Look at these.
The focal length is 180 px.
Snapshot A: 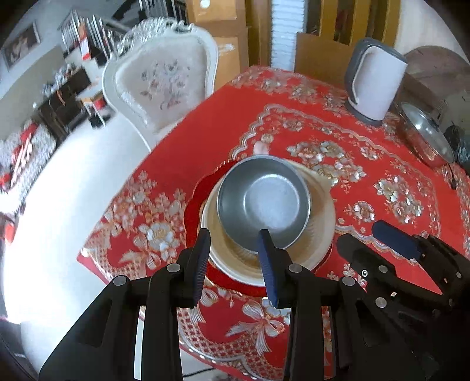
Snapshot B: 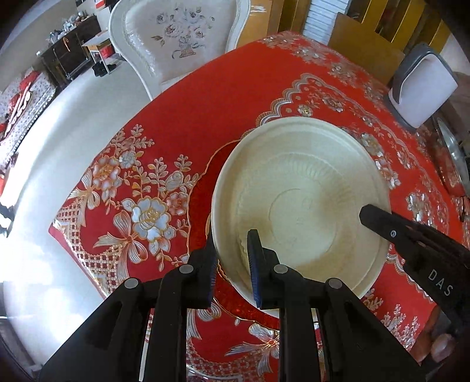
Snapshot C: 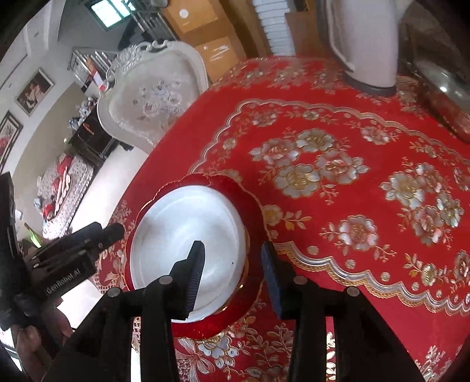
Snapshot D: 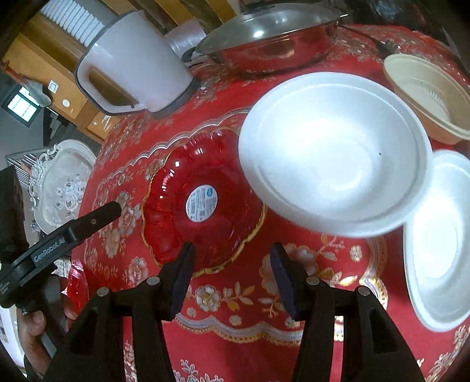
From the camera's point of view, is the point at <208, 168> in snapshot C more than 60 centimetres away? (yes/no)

no

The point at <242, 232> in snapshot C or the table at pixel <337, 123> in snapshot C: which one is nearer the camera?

For the point at <242, 232> in snapshot C versus the table at pixel <337, 123> in snapshot C, closer to the camera is the point at <242, 232> in snapshot C.

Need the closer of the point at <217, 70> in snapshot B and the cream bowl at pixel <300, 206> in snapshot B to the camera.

Of the point at <217, 70> in snapshot B and the cream bowl at pixel <300, 206> in snapshot B, the one in front from the camera's view is the cream bowl at pixel <300, 206> in snapshot B.

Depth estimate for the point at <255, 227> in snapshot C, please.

The camera is separated from the point at <255, 227> in snapshot C by 16.7 centimetres.

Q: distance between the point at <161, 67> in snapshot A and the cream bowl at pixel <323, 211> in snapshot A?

Taking depth into account, the point at <161, 67> in snapshot A and the cream bowl at pixel <323, 211> in snapshot A are 72.0 centimetres apart.

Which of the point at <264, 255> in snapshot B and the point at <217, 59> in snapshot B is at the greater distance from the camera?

Comparing the point at <217, 59> in snapshot B and the point at <264, 255> in snapshot B, the more distant object is the point at <217, 59> in snapshot B.

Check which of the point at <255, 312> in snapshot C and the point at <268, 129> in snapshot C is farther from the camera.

Comparing the point at <255, 312> in snapshot C with the point at <268, 129> in snapshot C, the object at greater depth is the point at <268, 129> in snapshot C.

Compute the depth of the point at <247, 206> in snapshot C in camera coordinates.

In camera coordinates, the point at <247, 206> in snapshot C has a depth of 18.2 centimetres.

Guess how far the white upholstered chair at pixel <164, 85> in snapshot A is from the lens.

Along the camera's viewing axis, the white upholstered chair at pixel <164, 85> in snapshot A is 59.9 centimetres out.

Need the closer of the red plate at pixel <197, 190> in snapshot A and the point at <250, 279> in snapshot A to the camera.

Out of the red plate at pixel <197, 190> in snapshot A and the point at <250, 279> in snapshot A, closest to the camera is the point at <250, 279> in snapshot A.

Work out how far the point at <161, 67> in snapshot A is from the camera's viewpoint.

The point at <161, 67> in snapshot A appears at a camera distance of 53.8 centimetres.

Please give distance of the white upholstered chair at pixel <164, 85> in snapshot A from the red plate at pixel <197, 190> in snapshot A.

The vector from the white upholstered chair at pixel <164, 85> in snapshot A to the red plate at pixel <197, 190> in snapshot A has a length of 59.1 centimetres.

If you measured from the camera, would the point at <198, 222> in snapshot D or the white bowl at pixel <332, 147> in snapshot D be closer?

Of the point at <198, 222> in snapshot D and the white bowl at pixel <332, 147> in snapshot D, nearest the camera position is the white bowl at pixel <332, 147> in snapshot D.

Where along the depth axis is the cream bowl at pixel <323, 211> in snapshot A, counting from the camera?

Measured from the camera, the cream bowl at pixel <323, 211> in snapshot A is 18.1 centimetres away.

